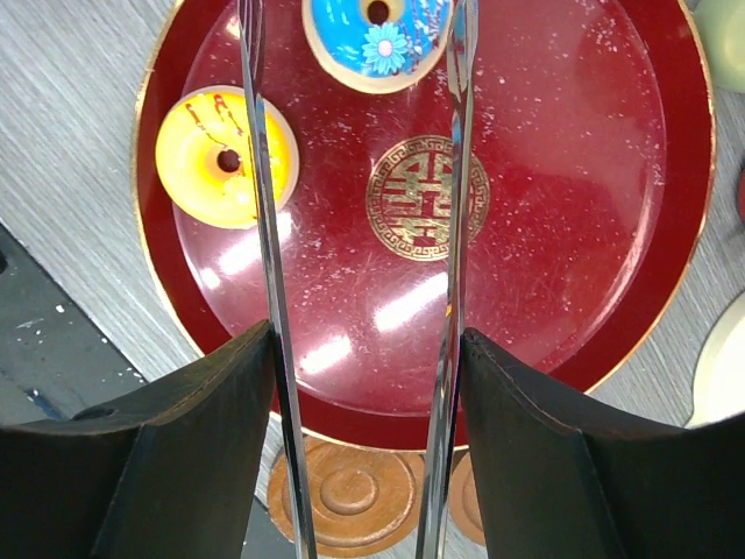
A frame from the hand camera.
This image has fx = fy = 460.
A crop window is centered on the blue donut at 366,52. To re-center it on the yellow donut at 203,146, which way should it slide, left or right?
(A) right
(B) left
B
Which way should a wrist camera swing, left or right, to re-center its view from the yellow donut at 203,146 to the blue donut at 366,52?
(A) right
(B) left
A
